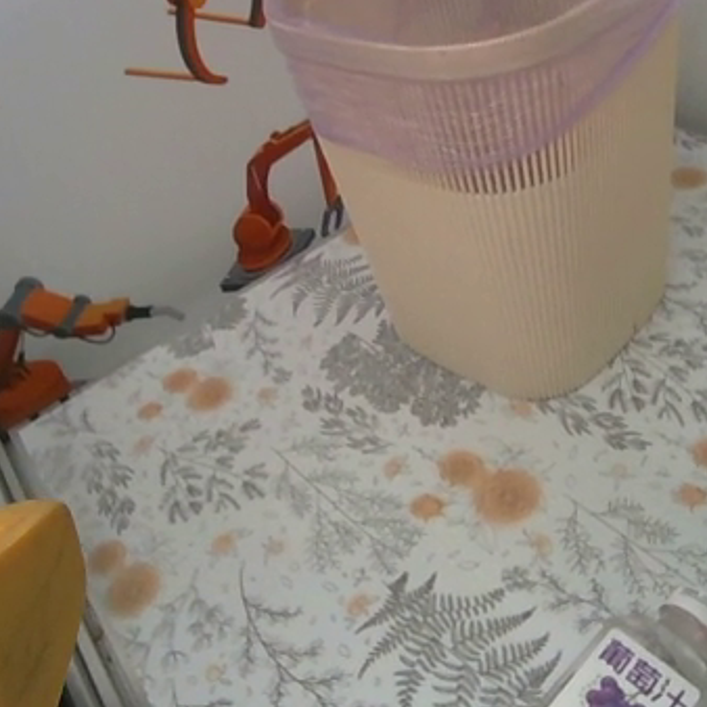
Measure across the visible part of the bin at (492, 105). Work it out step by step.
True size ~ 25.0 cm
Opposite edges: (319, 134), (672, 154)
Apparent size = sqrt((672 - 319)**2 + (154 - 134)**2) = 354 px
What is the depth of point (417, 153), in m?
0.494
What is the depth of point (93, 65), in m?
0.733
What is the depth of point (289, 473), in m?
0.621
